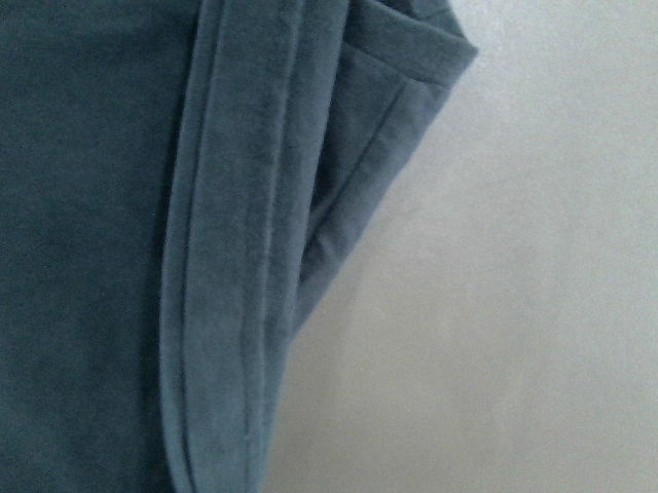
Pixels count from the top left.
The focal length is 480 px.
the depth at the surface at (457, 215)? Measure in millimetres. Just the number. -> 161
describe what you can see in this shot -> a dark blue-grey piece of fabric covers the left side, with a stitched band running down it and a folded part sticking out near the top. the rest is a plain, pale surface with nothing else on it.
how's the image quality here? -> it's a bit soft and grainy, with fairly dim lighting.
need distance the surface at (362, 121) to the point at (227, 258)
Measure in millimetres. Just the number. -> 58
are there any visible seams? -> yep, there are stitched lines.
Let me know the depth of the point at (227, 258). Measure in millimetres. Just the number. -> 138
